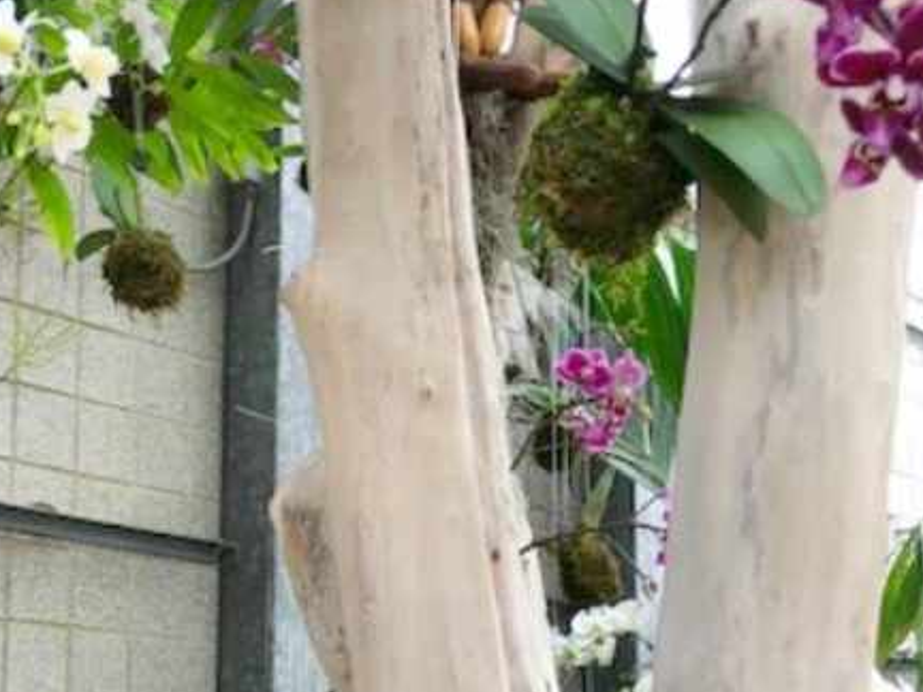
Can the hand, opened 1 ft, get around the hanging moss ball at (601, 176)?
Answer:
Yep.
Camera distance of the hanging moss ball at (601, 176)? [feet]
Answer:
5.7 ft.
